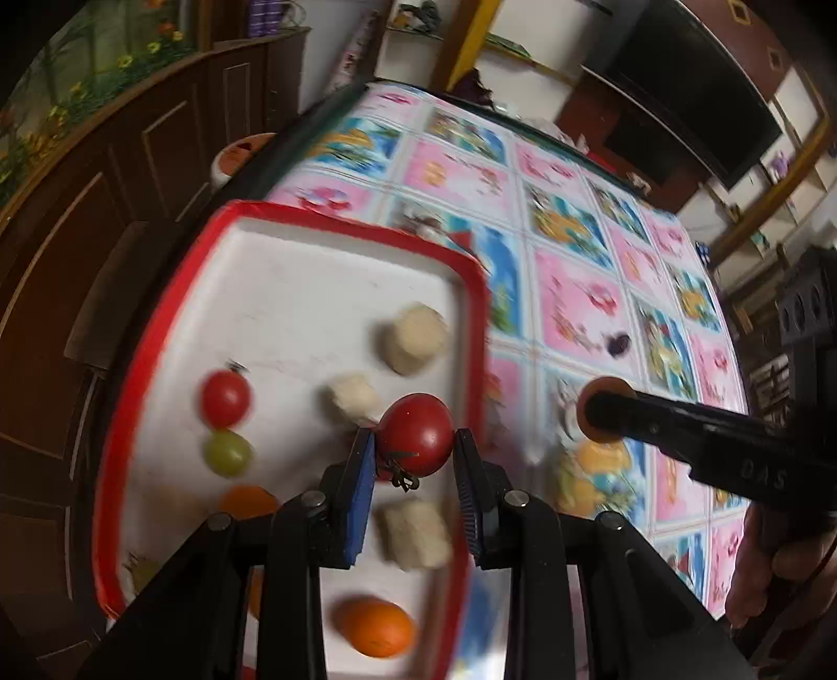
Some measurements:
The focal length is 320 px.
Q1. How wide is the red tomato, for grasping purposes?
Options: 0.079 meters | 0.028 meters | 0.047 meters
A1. 0.028 meters

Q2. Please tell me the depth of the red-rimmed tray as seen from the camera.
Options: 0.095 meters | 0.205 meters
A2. 0.205 meters

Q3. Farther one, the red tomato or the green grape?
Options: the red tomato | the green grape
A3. the green grape

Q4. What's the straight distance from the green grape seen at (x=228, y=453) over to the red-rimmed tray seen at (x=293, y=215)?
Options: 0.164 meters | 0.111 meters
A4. 0.164 meters

